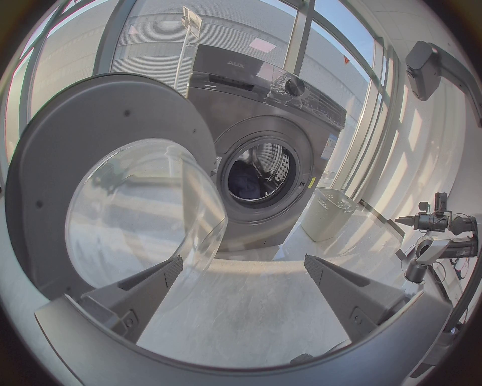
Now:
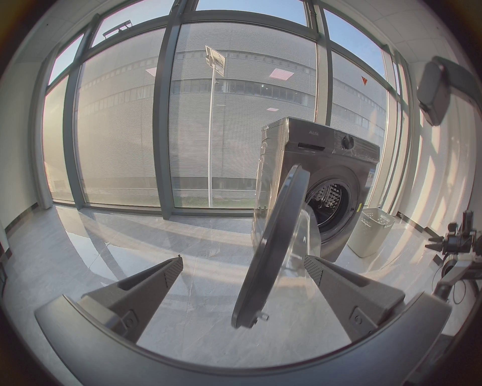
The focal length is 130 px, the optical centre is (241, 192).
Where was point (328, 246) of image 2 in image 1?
[271, 226]
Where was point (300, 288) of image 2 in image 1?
[235, 272]
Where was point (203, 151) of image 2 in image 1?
hidden
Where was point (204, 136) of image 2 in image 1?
hidden
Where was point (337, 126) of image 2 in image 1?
hidden
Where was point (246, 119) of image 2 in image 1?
hidden
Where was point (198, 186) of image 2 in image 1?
hidden
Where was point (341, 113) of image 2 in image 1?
hidden
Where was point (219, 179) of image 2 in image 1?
hidden
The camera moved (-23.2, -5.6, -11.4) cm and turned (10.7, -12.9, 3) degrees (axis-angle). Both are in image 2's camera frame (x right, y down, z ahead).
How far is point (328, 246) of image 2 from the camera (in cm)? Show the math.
Same point in image 1: (271, 226)
Lens distortion: too large to triangulate
Depth by eye ≈ 67.0 cm
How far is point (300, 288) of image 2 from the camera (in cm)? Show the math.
Same point in image 1: (235, 272)
Lens distortion: too large to triangulate
Depth by eye ≈ 61.5 cm
